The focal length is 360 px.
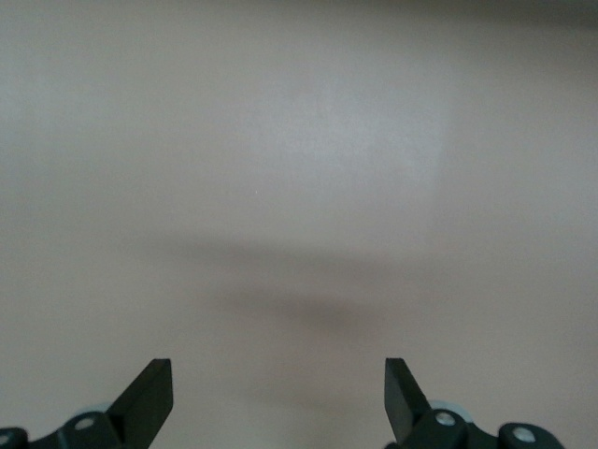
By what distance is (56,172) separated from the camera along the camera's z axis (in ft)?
1.90

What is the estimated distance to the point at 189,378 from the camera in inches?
24.16

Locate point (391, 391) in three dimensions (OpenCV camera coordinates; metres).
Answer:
(0.035, 0.065, 0.143)

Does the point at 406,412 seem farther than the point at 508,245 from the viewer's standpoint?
No

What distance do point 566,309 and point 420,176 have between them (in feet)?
1.05

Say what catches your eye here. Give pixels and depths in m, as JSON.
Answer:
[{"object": "bare table", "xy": [299, 168], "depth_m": 0.564}]

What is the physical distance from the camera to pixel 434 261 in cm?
57.5

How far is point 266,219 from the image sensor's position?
0.58m

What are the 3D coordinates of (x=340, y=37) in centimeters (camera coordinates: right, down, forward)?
(5.8, -28.5, 53.8)

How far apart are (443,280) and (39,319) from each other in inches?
26.66

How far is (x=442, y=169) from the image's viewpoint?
0.56 m

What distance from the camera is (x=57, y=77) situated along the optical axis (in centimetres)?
55.9

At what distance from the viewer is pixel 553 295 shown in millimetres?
575

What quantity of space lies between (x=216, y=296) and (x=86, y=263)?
0.22 m

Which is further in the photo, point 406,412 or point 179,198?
point 179,198

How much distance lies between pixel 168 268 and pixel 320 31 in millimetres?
440

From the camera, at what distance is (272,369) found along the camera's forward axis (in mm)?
607
